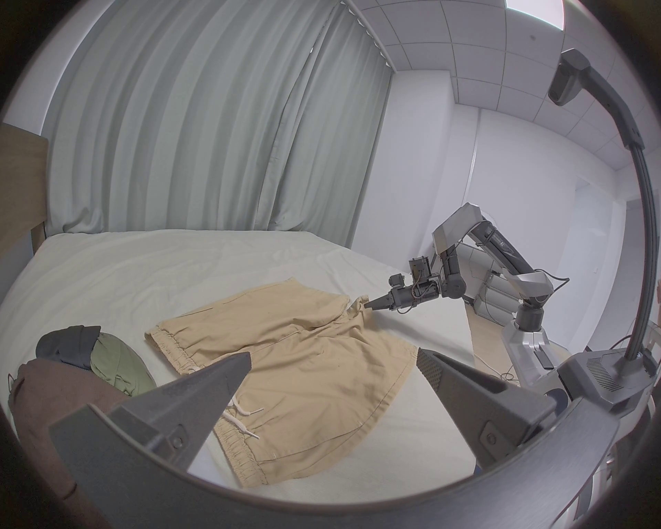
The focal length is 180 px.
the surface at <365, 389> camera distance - 10.7 in
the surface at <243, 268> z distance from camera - 24.7 in
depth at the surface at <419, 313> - 24.7 in
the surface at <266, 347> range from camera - 11.6 in
